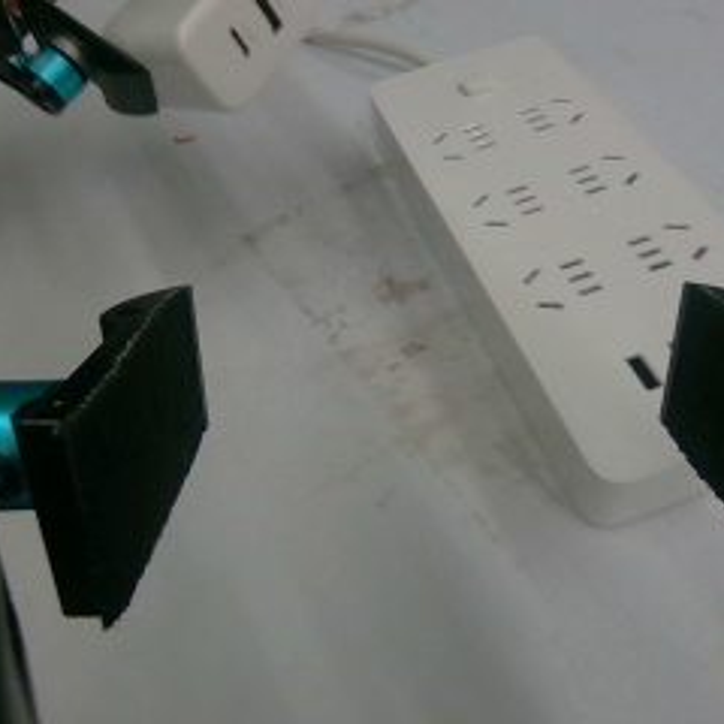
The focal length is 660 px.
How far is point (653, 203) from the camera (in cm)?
22.9
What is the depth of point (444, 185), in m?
0.25
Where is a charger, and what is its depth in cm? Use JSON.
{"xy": [212, 46], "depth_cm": 18.6}
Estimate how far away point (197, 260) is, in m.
0.29
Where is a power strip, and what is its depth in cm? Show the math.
Pixel: (571, 227)
Edge pixels: (480, 334), (680, 179)
Span in the image = sqrt((680 - 480)**2 + (334 - 179)**2) = 253 px
Real span ~ 9.1 cm
Depth = focal length * real span / span in the image = 660 * 9.1 / 253 = 23.7 cm
